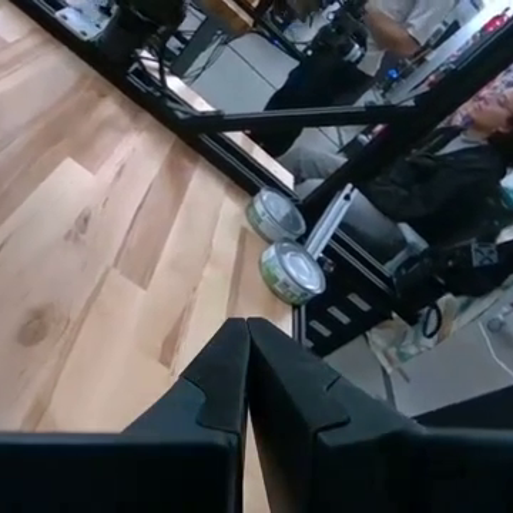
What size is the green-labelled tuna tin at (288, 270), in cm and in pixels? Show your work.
Actual span: about 8.2 cm
Edge pixels: (270, 245), (310, 298)
Span in the image = sqrt((310 - 270)^2 + (298 - 245)^2) = 66 px
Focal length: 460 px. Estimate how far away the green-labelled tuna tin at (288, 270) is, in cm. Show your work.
Depth = focal length * actual span / span in the image = 460 * 8.2 / 66 = 57.2 cm
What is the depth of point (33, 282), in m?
0.35
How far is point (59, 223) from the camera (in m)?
0.41
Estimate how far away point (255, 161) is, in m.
0.73
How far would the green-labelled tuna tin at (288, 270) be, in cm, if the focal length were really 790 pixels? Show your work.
Depth = focal length * actual span / span in the image = 790 * 8.2 / 66 = 98.2 cm
